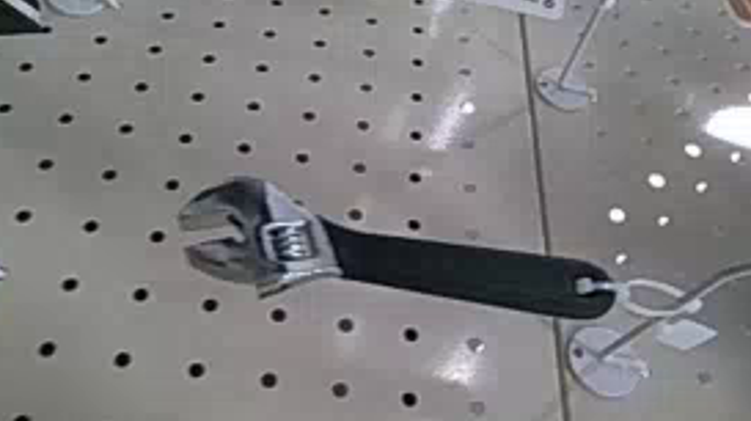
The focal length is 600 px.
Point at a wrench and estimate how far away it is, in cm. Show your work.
Location: (287, 251)
Edges: (179, 217), (581, 318)
Span in pixels = √((581 - 179)² + (318 - 217)²) = 414 px
Physical span ≈ 14.1 cm
Depth = focal length × physical span / span in pixels = 600 × 14.1 / 414 = 20.4 cm
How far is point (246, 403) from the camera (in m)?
0.23
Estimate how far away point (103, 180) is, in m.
0.27
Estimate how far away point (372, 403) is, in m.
0.24
